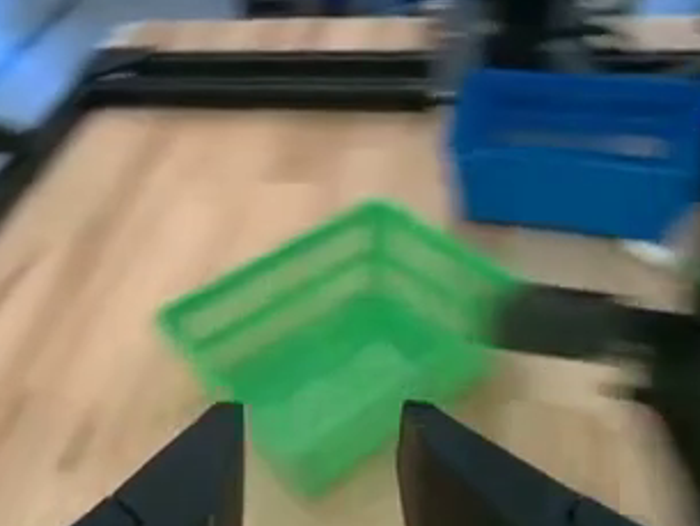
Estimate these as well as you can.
Question: Roughly how far is pixel [662, 483] from pixel [533, 58] in the actual scene?
(A) 60 cm
(B) 105 cm
(C) 183 cm
(D) 35 cm
Answer: D

Question: is pixel [662, 483] further away than 15 cm from cam
(A) Yes
(B) No
Answer: A

Question: What is the range offset of pixel [501, 428] behind pixel [646, 345]?
(A) 3 cm
(B) 8 cm
(C) 5 cm
(D) 15 cm
Answer: D

Question: Depth estimate for pixel [72, 455], please.
(A) 36 cm
(B) 19 cm
(C) 10 cm
(D) 5 cm
Answer: A

Question: What's the camera depth reading for pixel [97, 97]?
(A) 36 cm
(B) 65 cm
Answer: B

